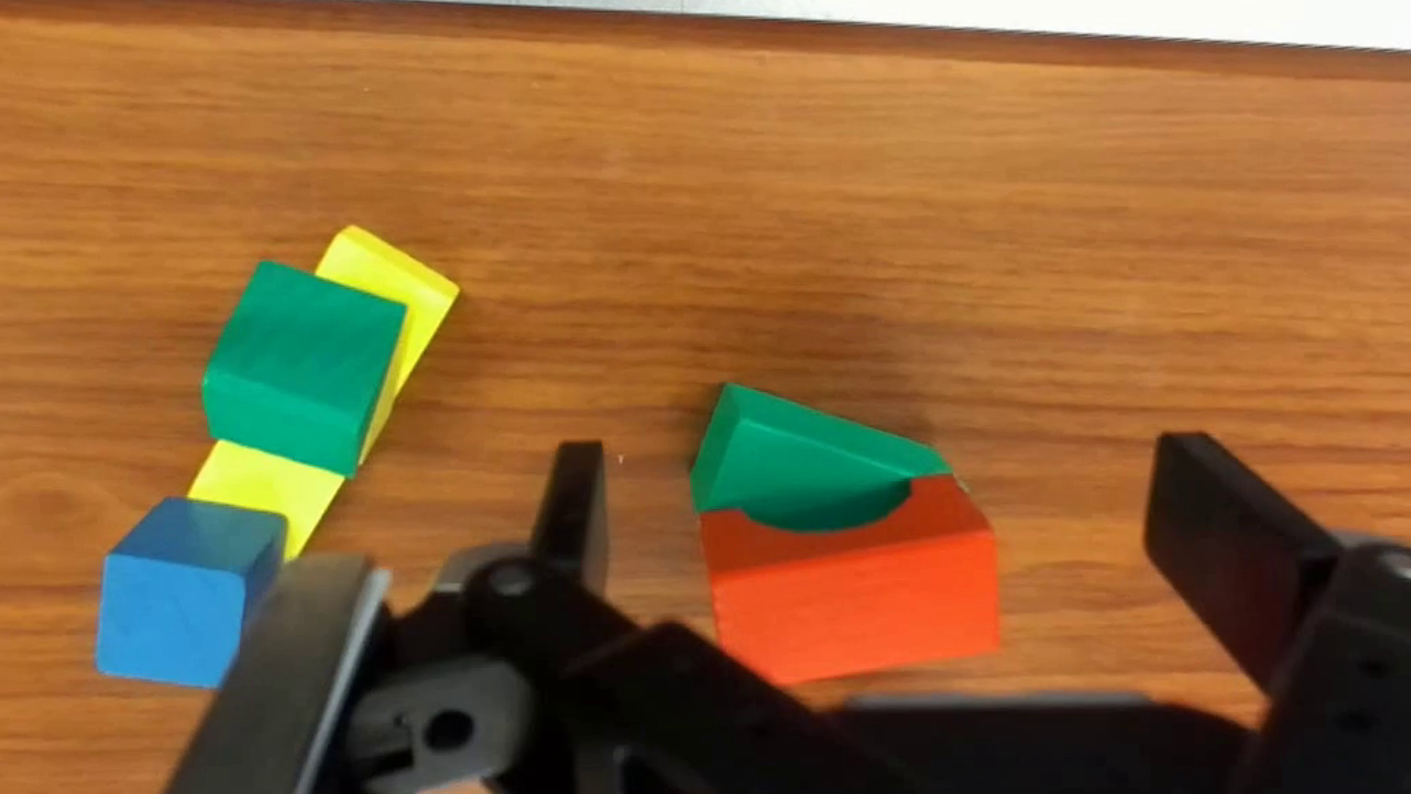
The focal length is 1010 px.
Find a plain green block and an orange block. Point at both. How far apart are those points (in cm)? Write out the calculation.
Plain green block: pixel (311, 331), depth ≈ 19.1 cm
Orange block: pixel (860, 598), depth ≈ 21.2 cm
Offset in the image plane ≈ 12.1 cm
Depth offset = 21.2 - 19.1 = 2.1 cm
Straight-line distance = √(offset in the image plane² + depth offset²) = √(12.1² + 2.1²) = 12.3 cm
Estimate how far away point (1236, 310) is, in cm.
26.1
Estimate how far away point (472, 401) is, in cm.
25.2
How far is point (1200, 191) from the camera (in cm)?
25.1
